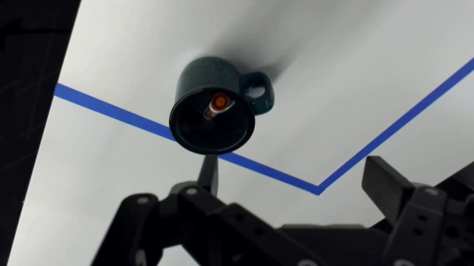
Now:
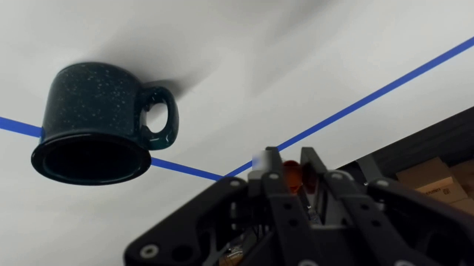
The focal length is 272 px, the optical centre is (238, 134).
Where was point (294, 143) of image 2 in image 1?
[390, 139]
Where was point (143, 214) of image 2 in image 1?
hidden
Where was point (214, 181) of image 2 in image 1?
[309, 195]
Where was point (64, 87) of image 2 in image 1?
[189, 72]
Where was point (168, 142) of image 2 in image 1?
[267, 105]
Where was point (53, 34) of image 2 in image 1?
[183, 35]
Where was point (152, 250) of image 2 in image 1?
on the gripper
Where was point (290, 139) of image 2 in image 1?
[384, 133]
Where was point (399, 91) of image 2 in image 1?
out of view
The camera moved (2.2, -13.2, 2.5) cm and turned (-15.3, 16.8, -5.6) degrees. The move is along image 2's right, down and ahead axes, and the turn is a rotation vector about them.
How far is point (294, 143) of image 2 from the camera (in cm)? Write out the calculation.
Same point in image 1: (390, 139)
Lens distortion: small
With the camera's turn undone = (390, 139) rotated by (15.3, -16.8, 5.6) degrees = (302, 78)
Parallax in y = 78 - 143 = -65 px
Pixels from centre = 78 - 134 = -56 px
Depth = (focal length * move down - pixels from centre * move ahead) / parallax = (272 * (-13.2) - (-56) * 2.5) / (-65) = (-3590.4 - (-140)) / (-65) = -3450.4 / (-65) = 53.1 cm
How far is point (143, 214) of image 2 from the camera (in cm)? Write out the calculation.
Same point in image 1: hidden, so can't triangulate
Estimated depth ≈ 70.8 cm
